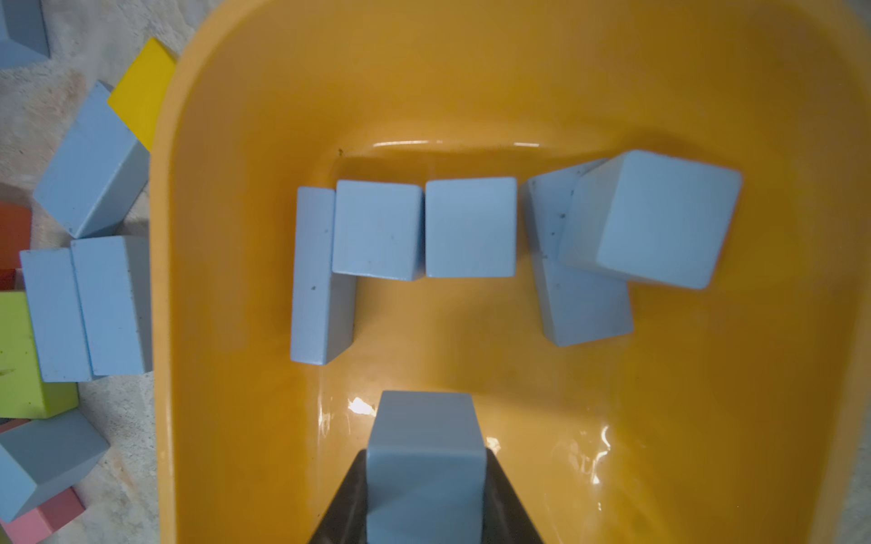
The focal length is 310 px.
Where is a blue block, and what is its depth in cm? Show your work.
Position in the image: (428, 452)
Endpoints: (366, 467), (485, 467)
Span in pixels = 485 − 366 = 119 px
True span ≈ 3.2 cm
Depth = focal length × true span ÷ span in pixels = 310 × 3.2 ÷ 119 = 8.3 cm
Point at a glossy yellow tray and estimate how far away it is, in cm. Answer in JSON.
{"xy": [682, 431], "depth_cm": 10.1}
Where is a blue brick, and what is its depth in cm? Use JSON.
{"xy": [325, 291], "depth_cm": 11.1}
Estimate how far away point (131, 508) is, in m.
0.170
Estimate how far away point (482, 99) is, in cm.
10.5
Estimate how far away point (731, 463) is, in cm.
8.4
